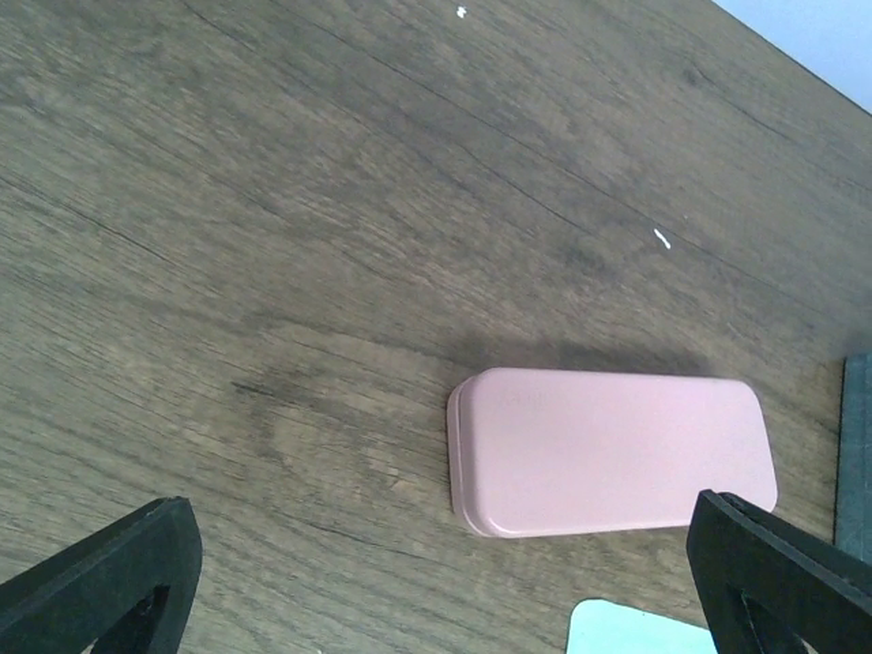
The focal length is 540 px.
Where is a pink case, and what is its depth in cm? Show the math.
Location: (559, 450)
Edges: (606, 373), (616, 528)
Apparent size = √((616 - 606)² + (528 - 373)²) = 155 px
Actual size ≈ 6.7 cm
Depth = focal length × actual size / apparent size = 540 × 6.7 / 155 = 23.3 cm
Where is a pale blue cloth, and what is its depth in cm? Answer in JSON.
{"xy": [604, 627], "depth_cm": 24.2}
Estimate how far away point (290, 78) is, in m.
0.266
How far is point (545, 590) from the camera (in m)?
0.237
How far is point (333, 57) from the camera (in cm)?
27.8
